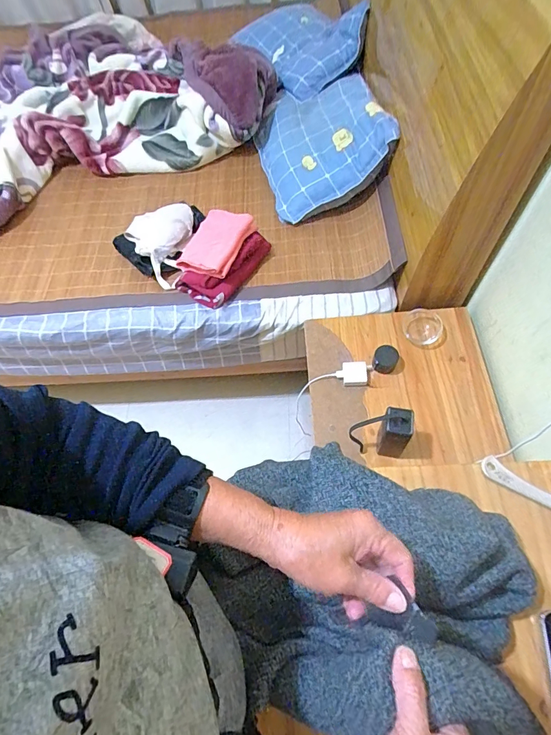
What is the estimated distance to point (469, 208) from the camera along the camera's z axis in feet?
2.534

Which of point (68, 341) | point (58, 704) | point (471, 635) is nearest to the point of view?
point (58, 704)

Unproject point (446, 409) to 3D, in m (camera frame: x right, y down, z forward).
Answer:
(0.372, 0.090, 0.867)

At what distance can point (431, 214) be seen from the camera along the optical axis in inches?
32.76

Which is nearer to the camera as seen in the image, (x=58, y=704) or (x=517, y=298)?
(x=58, y=704)

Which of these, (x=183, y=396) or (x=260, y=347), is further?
(x=183, y=396)

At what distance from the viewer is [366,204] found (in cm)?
115.8

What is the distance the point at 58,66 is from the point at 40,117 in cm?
41.9

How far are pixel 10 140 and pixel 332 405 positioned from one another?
129.6cm

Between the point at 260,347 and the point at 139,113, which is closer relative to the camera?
the point at 260,347

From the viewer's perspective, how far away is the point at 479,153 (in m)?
0.661

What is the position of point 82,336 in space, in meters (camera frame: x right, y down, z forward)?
(-0.516, -0.084, 1.070)

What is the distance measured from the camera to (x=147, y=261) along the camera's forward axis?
42.81 inches

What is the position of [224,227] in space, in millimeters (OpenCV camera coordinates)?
(-135, -374, 1065)

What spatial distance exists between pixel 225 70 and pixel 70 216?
65.2 centimetres

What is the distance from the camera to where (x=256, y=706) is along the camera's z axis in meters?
0.350

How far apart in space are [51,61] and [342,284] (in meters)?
1.367

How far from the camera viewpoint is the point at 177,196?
1.308 m

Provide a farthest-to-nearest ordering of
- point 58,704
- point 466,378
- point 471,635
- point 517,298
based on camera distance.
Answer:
point 466,378, point 517,298, point 471,635, point 58,704

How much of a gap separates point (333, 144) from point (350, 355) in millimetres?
628

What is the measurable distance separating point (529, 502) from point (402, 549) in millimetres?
298

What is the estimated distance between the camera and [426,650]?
12.35 inches

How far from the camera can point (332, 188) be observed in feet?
3.711
